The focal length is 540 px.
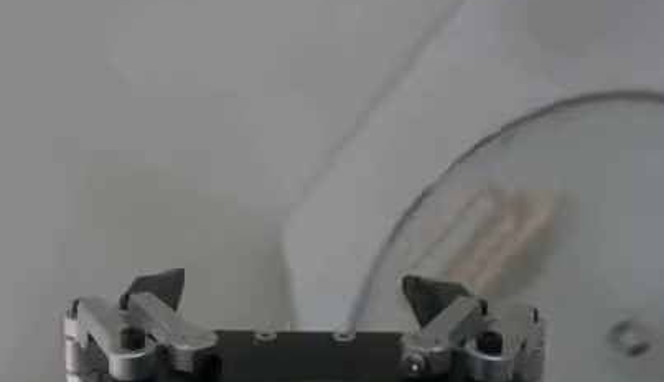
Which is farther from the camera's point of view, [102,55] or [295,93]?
[295,93]

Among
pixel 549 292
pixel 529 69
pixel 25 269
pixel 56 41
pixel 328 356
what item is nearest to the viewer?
pixel 328 356

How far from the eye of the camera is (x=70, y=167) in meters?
0.622

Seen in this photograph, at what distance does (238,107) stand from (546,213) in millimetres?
427

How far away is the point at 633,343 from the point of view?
264 mm

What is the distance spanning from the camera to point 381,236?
493 mm

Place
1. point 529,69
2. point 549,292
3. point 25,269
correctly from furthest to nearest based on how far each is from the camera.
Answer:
point 25,269
point 529,69
point 549,292

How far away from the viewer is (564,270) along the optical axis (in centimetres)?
30.9

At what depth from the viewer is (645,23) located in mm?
377

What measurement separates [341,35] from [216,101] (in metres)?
0.170

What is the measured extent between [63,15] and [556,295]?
0.555m

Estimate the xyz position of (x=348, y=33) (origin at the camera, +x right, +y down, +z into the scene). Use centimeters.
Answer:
(1.8, -18.9, 64.6)

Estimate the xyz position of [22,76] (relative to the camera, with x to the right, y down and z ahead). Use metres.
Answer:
(-0.356, -0.131, 0.577)

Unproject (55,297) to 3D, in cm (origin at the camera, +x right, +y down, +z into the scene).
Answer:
(-35.9, 13.8, 67.3)

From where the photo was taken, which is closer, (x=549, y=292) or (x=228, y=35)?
(x=549, y=292)

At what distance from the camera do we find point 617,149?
32.8 centimetres

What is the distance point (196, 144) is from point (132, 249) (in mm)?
163

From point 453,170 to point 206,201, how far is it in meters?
0.349

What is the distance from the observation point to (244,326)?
0.743 metres

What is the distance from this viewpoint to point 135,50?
23.55 inches

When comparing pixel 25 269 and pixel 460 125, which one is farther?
pixel 25 269

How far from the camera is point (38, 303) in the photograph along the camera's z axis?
0.668m

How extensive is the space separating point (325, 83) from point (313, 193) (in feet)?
0.451
